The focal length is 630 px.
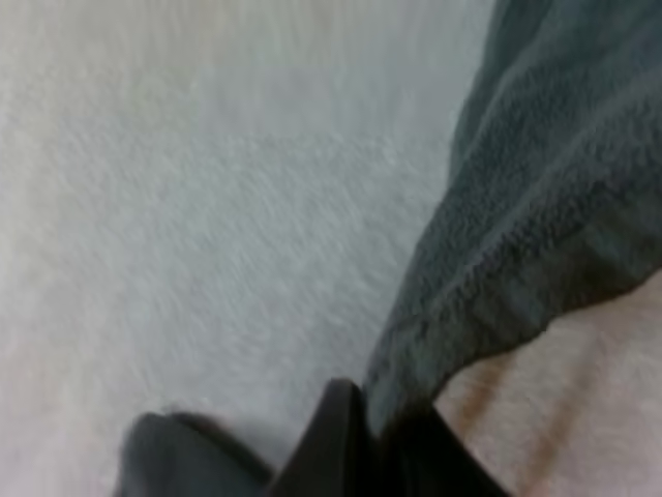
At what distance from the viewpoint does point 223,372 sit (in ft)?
1.36

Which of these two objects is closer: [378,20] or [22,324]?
[378,20]

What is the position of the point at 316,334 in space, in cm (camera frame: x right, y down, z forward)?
(-1.7, 4.7, 39.0)

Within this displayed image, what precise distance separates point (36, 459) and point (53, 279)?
0.447 ft

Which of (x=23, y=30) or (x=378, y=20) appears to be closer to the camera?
(x=378, y=20)

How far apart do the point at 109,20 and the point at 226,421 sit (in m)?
0.29

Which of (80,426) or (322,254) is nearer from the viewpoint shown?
(322,254)

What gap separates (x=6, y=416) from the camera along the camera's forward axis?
486mm

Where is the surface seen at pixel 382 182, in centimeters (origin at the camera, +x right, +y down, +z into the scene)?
(2.3, -4.6, 37.3)

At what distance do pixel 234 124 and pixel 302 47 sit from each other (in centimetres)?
6.6

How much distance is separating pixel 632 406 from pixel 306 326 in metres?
0.19

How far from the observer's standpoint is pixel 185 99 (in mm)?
423

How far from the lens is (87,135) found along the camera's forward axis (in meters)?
0.45

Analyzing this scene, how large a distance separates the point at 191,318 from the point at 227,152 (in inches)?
4.44

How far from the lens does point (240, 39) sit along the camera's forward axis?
407mm

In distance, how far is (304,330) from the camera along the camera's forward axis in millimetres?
393

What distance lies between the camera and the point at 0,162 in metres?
0.48

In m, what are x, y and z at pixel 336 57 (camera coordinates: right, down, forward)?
(-0.004, -0.122, 0.383)

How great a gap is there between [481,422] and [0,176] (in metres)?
0.40

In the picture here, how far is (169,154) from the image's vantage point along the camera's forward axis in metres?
0.43

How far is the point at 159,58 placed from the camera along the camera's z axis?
430 mm
